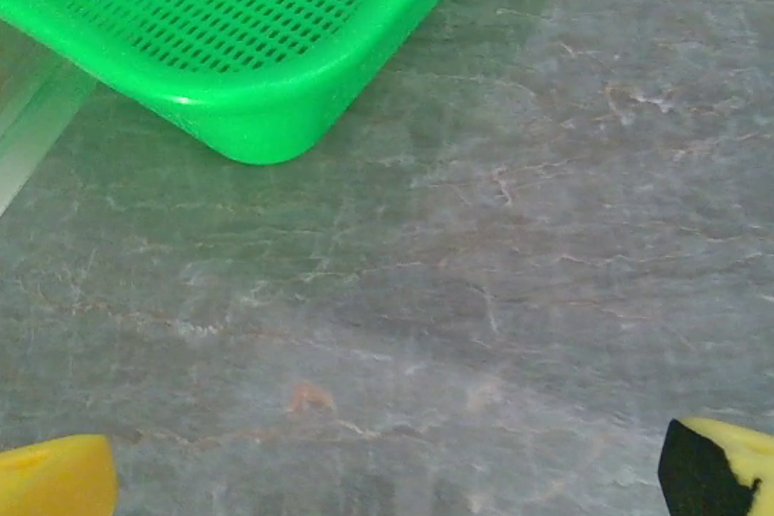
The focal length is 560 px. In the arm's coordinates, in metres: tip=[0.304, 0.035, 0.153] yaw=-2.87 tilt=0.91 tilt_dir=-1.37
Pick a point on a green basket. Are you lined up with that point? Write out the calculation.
Green basket: pixel (242, 19)
Where the gripper would land if lowered vertically: (359, 486)
Gap right in the picture ≈ -0.069 m
Gap up in the picture ≈ 0.243 m
Picture right, in the arm's axes = (cos(yaw), sin(yaw)) = (cos(-2.87), sin(-2.87)) = (-0.963, -0.268)
Picture up, in the arm's axes = (-sin(yaw), cos(yaw)) = (0.268, -0.963)
Move = gap right × picture right + gap up × picture up = -0.069 × (-0.963, -0.268) + 0.243 × (0.268, -0.963) = (0.132, -0.216) m
New position = tip + move = (0.304, 0.035) + (0.132, -0.216) = (0.436, -0.181) m
Length of the move = √(0.132² + (-0.216)²) = 0.253 m
Lined up (within 0.02 m)? 0.253 ≥ 0.02, so no
